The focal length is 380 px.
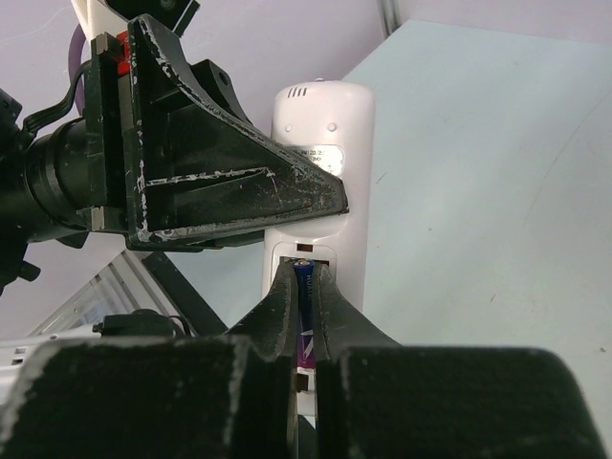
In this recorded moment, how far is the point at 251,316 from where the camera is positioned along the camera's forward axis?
94 mm

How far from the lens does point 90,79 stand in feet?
0.523

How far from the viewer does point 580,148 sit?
478mm

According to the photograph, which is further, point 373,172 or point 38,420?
point 373,172

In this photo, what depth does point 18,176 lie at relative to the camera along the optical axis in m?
0.190

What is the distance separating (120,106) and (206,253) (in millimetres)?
453

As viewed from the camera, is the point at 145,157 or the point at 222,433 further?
the point at 145,157

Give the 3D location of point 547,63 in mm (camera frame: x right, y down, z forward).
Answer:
(370, -263, 576)

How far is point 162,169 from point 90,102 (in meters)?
0.043

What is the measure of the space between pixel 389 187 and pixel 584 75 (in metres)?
0.329

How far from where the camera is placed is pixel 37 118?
0.596 ft

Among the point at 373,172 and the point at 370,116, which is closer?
the point at 370,116

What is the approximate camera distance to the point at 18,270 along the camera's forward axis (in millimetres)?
223

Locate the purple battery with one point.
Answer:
(303, 311)

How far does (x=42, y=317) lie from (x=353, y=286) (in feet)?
2.225

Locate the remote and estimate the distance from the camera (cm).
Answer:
[319,163], 14.8 cm

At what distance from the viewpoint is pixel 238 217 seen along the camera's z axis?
14.9 cm

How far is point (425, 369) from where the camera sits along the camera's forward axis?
0.033 m

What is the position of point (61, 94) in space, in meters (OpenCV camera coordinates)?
(-0.339, -0.188, 0.503)
